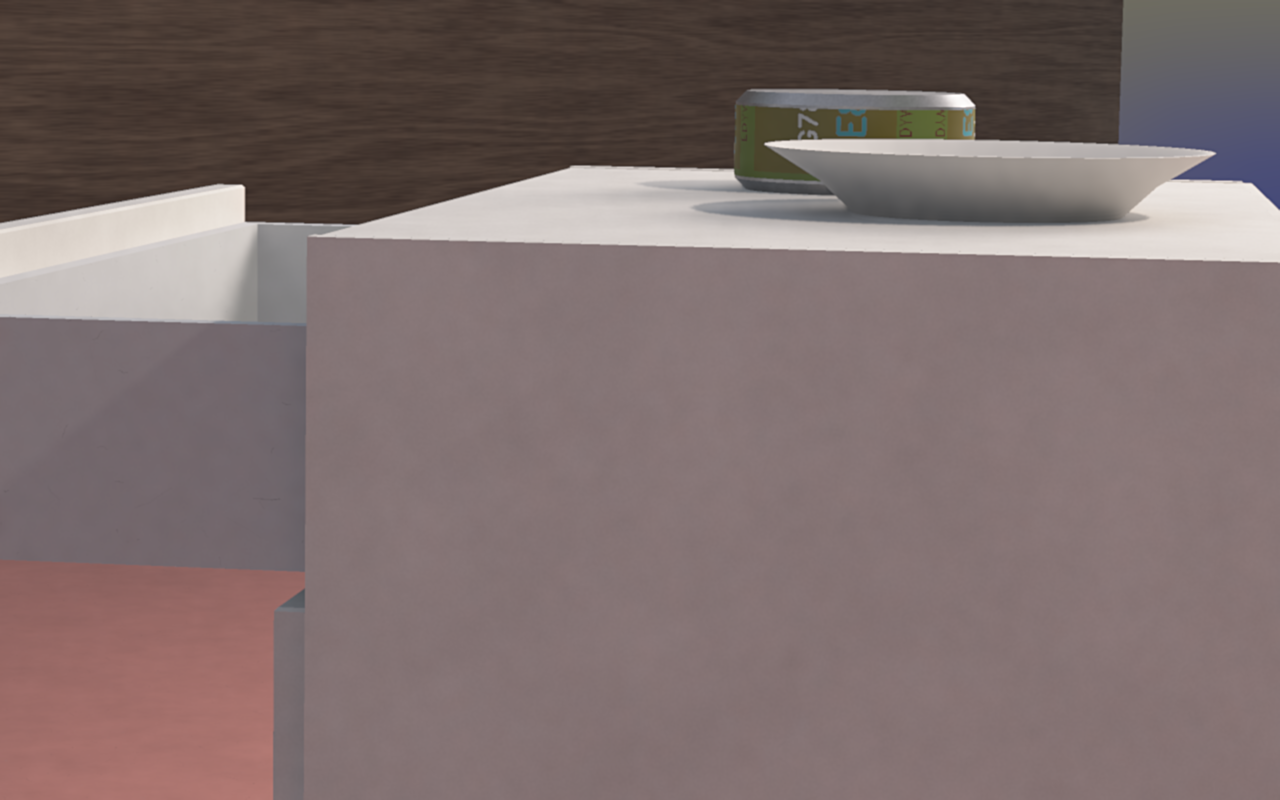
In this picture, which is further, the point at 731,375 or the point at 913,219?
the point at 913,219

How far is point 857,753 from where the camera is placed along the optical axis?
86.7 cm

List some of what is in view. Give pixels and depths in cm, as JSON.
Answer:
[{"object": "plate", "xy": [988, 177], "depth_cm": 97.6}]

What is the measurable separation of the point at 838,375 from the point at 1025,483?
0.056 m

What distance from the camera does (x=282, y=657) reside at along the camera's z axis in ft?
2.946

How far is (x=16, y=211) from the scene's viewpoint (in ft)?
15.324

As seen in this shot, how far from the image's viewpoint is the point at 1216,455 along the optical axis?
84.6 centimetres

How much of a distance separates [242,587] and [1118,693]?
2240 mm

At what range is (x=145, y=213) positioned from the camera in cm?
118.8

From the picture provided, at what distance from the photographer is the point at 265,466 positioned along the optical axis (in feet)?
2.936

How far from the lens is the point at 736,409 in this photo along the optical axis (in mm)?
861

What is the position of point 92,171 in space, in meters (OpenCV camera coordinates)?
(-0.795, -0.332, 4.763)

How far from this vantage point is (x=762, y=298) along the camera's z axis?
0.857 metres

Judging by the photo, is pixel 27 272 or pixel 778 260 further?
pixel 27 272

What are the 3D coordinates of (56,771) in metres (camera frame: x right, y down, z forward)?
(-0.408, 0.260, 2.292)

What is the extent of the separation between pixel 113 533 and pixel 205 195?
0.384 m

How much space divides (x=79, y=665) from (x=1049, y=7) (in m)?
4.092

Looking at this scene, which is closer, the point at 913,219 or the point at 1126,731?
the point at 1126,731
